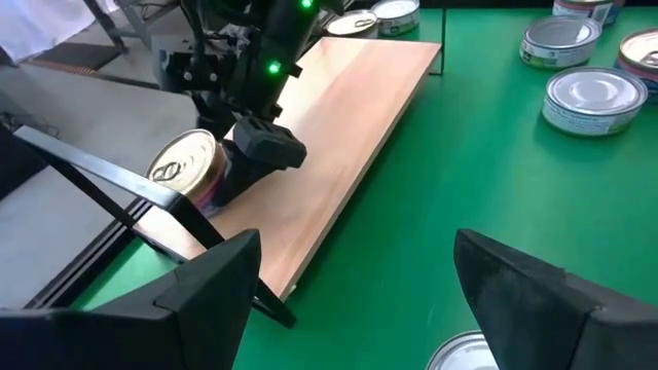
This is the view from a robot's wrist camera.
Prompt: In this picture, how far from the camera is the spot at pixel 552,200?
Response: It's about 30.8 centimetres away.

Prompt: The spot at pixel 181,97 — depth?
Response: Estimated at 245.3 centimetres.

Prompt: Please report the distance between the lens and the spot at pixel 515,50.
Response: Somewhere near 47.1 centimetres.

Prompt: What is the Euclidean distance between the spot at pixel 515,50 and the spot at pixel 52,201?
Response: About 249.6 centimetres.

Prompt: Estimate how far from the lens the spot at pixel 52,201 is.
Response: Roughly 199.8 centimetres.

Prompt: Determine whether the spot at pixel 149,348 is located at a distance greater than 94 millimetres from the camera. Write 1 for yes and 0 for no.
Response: 0

